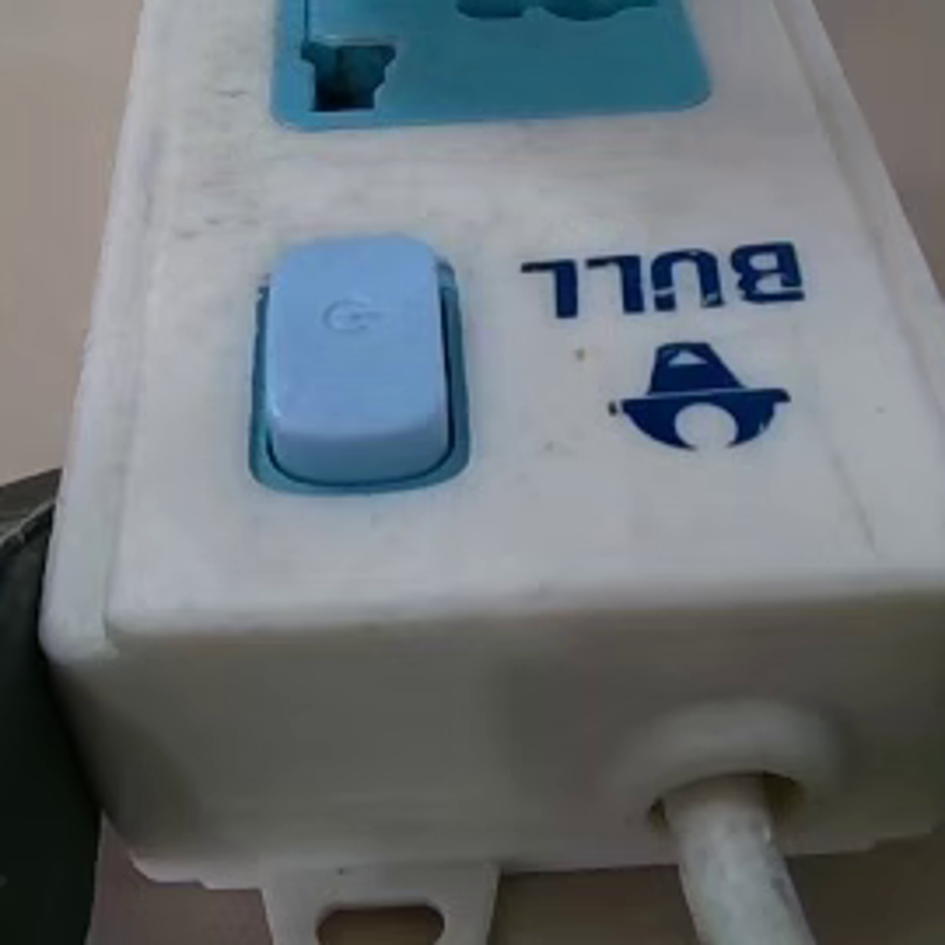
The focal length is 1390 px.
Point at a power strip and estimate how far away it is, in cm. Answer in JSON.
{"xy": [540, 470], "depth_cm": 7.6}
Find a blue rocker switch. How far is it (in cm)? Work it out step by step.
Pixel: (351, 306)
Endpoints: (265, 365), (447, 356)
Apparent size = √((447 − 265)² + (365 − 356)²) = 182 px
Actual size ≈ 1.0 cm
Distance = focal length × actual size ÷ apparent size = 1390 × 1.0 ÷ 182 = 7.6 cm
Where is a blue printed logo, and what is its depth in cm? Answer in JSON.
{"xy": [687, 369], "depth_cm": 8.1}
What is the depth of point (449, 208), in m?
0.09
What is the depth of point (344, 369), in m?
0.08
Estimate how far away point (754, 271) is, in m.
0.09
